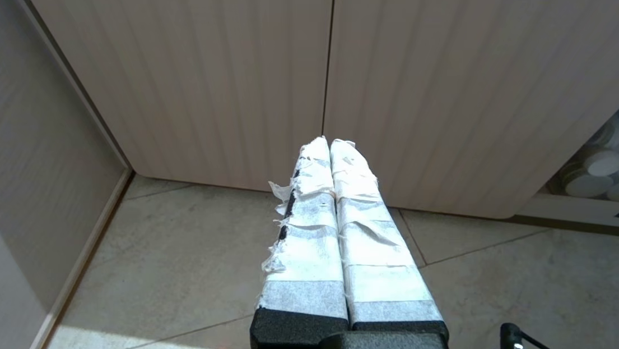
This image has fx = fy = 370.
- the point at (252, 96) depth from viewpoint: 0.59 m
- closer one (the point at (605, 212), the point at (17, 131)): the point at (17, 131)
- 3D distance between the floor seen at (191, 259) and the point at (195, 122): 0.30 m
- the closed doors seen at (335, 69) depth (from camera): 0.53 m
